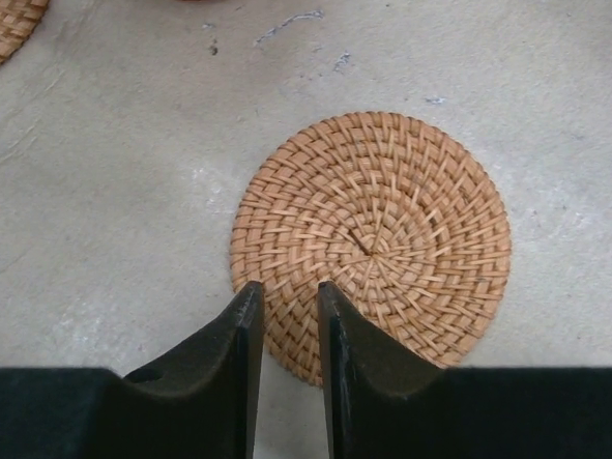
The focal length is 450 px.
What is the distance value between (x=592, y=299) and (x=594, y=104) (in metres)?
0.07

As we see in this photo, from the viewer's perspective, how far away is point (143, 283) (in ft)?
0.53

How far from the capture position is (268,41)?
17.1cm

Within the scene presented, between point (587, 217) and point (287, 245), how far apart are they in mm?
110

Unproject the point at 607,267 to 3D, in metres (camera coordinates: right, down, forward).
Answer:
(0.109, 0.014, 0.164)

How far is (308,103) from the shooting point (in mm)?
169

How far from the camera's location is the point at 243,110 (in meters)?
0.17

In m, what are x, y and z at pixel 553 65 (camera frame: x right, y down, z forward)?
(0.092, -0.061, 0.170)

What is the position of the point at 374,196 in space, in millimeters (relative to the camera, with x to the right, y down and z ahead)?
(24, -12, 161)

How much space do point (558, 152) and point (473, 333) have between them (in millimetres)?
74

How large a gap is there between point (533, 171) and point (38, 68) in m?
0.19

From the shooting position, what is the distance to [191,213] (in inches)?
6.48

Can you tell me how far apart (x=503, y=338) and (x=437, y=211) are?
52 mm

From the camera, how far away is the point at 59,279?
162mm

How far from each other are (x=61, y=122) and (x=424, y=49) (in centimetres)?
13.9

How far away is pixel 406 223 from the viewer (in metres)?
0.16

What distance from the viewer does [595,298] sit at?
0.16 metres

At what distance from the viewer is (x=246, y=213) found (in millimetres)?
162
